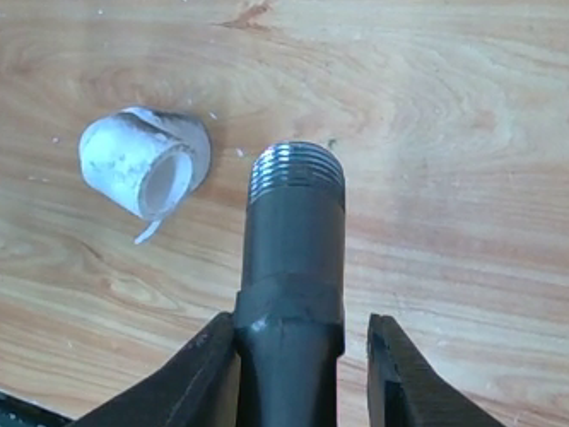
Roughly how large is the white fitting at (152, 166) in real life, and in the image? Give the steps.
Actual size: about 4.5 cm
Endpoints: (105, 118), (183, 197)
Apparent size = sqrt((183 - 105)^2 + (197 - 118)^2) = 111 px
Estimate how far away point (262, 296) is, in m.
0.126
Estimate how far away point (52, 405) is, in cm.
37.5
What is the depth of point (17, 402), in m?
0.387
